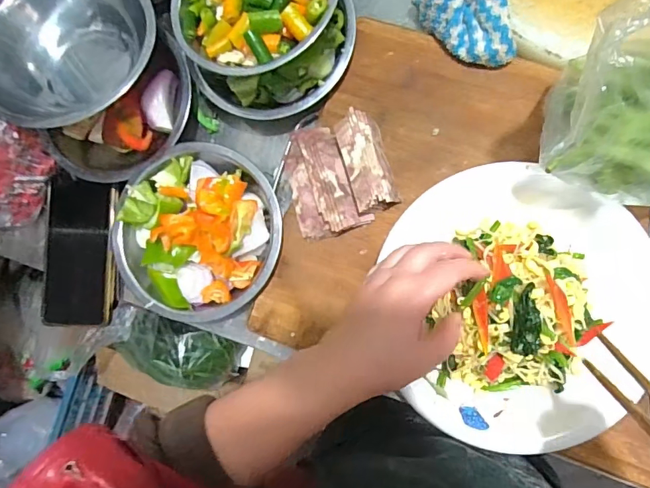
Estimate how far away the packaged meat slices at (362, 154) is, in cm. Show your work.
Edges: (349, 108), (379, 208)
Physical span ≈ 9.8 cm
Span in the image = √((379 − 349)² + (208 − 108)²) = 104 px
Focal length ≈ 450 px
Distance from the camera = focal length × physical span / span in the image = 450 × 9.8 / 104 = 42.4 cm
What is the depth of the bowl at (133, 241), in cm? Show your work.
Edges: (196, 141), (196, 323)
Physical span ≈ 17.5 cm
Span in the image = 323 − 141 = 182 px
Distance from the camera = focal length × physical span / span in the image = 450 × 17.5 / 182 = 43.3 cm
